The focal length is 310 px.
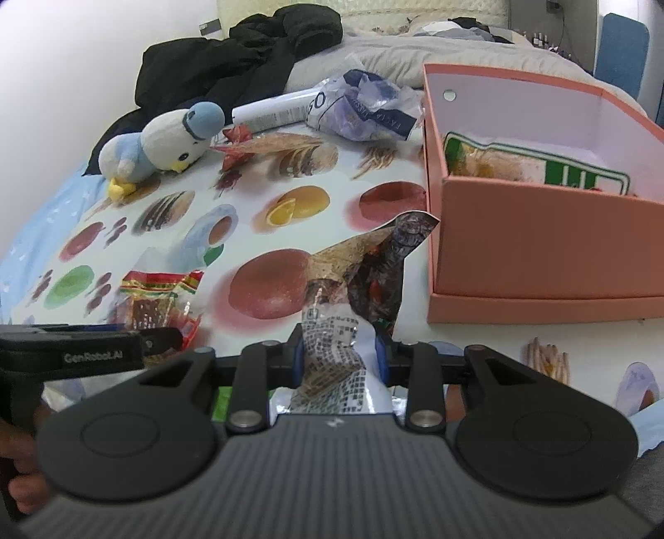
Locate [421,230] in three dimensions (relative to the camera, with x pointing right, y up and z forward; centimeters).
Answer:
(3.9, 1.2, 13.8)

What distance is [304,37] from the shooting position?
1.962 ft

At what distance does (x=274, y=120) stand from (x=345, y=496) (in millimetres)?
575

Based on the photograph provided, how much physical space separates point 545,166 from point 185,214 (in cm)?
40.6

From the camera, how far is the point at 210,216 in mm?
368

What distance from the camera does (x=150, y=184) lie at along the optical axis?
1.576 ft

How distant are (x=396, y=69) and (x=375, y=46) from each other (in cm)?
14.6

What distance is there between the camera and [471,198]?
0.14m

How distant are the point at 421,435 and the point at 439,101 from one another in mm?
451

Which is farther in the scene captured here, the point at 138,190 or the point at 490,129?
the point at 138,190

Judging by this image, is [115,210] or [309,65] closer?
[115,210]

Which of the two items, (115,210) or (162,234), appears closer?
(162,234)

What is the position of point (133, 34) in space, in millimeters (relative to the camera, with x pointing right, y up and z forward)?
(-1240, 1349, 1182)

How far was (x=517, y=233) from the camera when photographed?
0.14m

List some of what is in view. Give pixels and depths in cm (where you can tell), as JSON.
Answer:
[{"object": "crumpled dark snack bag", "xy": [357, 286]}, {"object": "pink box", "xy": [540, 232], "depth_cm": 13.8}, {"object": "green-and-white packet", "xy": [540, 166], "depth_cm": 14.6}]

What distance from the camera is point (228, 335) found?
0.759ft

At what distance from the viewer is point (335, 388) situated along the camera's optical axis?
10.5cm

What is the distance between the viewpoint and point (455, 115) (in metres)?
0.40
